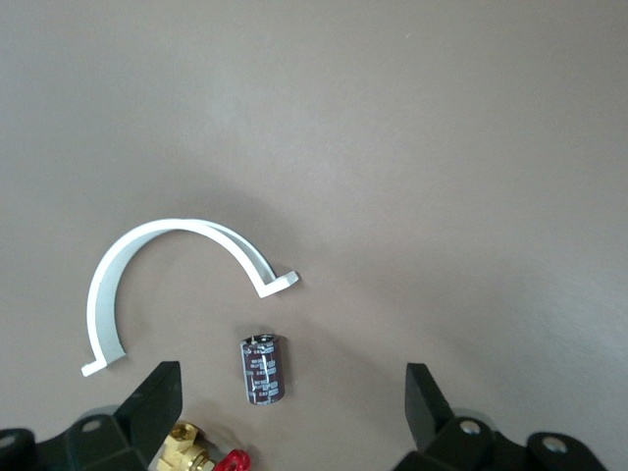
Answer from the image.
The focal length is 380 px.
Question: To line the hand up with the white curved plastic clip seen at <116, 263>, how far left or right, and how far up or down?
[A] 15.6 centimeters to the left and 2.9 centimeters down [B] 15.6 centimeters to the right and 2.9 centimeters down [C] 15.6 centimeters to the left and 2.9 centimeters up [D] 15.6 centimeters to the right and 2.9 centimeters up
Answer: C

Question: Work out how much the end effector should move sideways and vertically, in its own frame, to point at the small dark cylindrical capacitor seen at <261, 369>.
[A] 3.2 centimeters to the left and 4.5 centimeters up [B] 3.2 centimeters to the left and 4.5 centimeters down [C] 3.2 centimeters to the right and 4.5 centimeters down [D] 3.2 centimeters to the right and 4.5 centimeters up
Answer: B

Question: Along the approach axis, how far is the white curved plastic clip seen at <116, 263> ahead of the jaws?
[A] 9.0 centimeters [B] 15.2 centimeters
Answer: B

